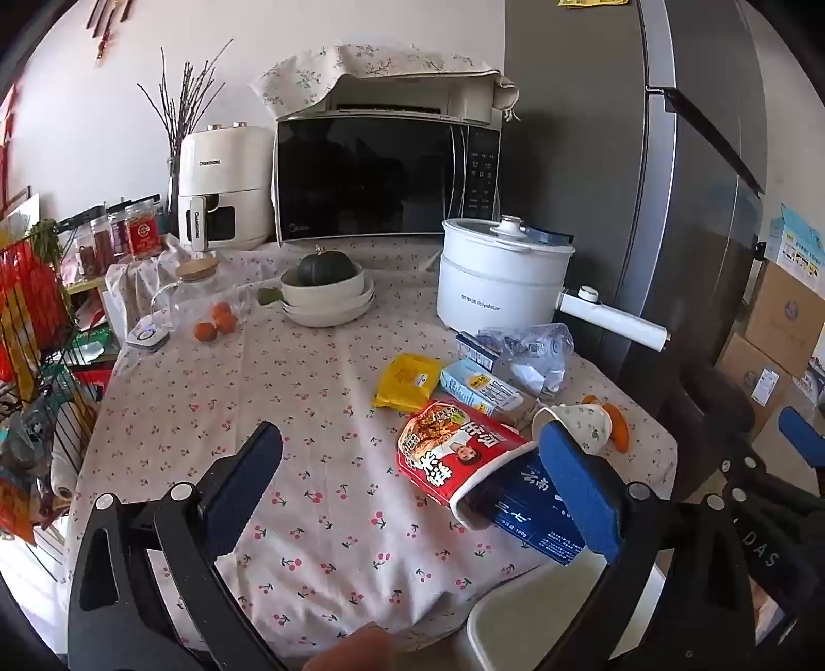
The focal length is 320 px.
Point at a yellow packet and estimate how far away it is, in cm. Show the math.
Pixel: (408, 380)
Opposite edges: (380, 375), (434, 391)
Size in pixels = √((434 - 380)² + (391 - 375)²) = 56 px
Physical size ≈ 7.3 cm
Depth = focal length × physical size / size in pixels = 320 × 7.3 / 56 = 41.7 cm
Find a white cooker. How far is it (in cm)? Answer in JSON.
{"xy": [498, 282], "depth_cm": 45.7}
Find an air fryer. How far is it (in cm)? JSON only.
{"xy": [225, 189], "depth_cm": 54.2}
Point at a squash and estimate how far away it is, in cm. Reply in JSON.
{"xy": [323, 270], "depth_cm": 52.7}
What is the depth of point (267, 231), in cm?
67.1
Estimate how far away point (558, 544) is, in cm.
19.3
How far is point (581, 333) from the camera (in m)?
0.65
